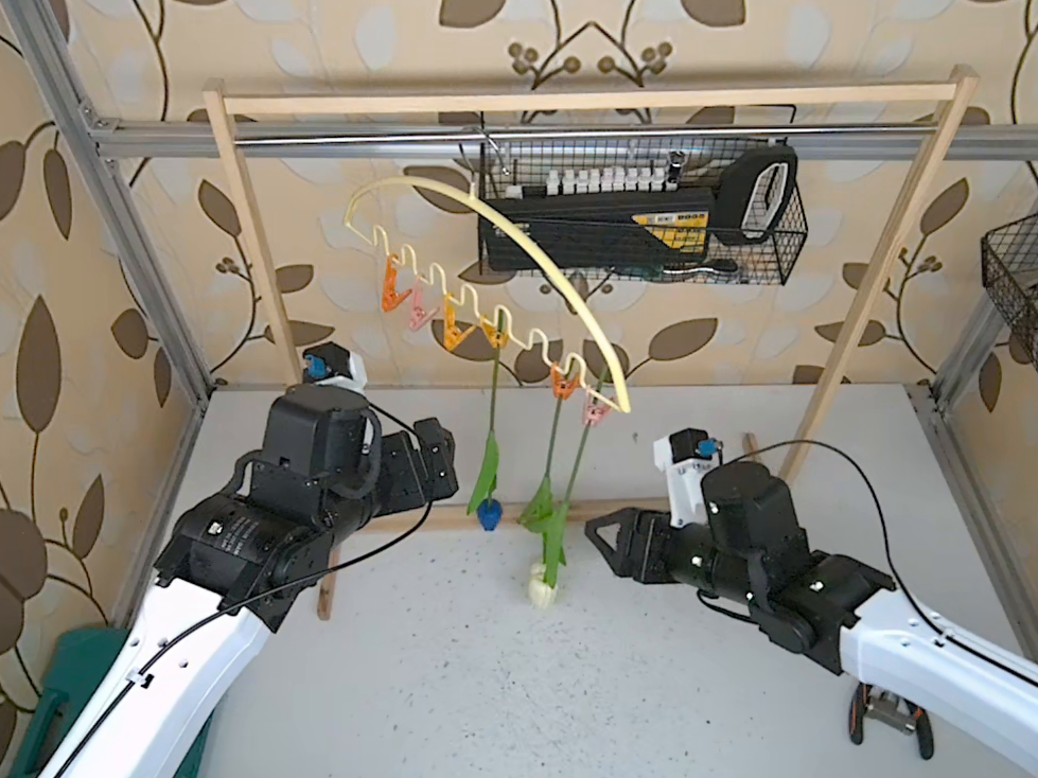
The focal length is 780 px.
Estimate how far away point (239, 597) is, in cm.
45.4
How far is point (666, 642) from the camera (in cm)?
96.1
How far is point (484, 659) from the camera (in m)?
0.95
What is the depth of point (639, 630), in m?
0.98
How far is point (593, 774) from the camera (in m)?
0.86
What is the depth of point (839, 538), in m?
1.06
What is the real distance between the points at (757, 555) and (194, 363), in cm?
94.7
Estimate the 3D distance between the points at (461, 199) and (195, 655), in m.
0.46
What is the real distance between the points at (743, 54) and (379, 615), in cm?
78.8
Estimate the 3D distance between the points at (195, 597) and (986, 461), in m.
1.16
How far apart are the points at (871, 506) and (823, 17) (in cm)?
54.1
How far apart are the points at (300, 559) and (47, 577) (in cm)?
58.1
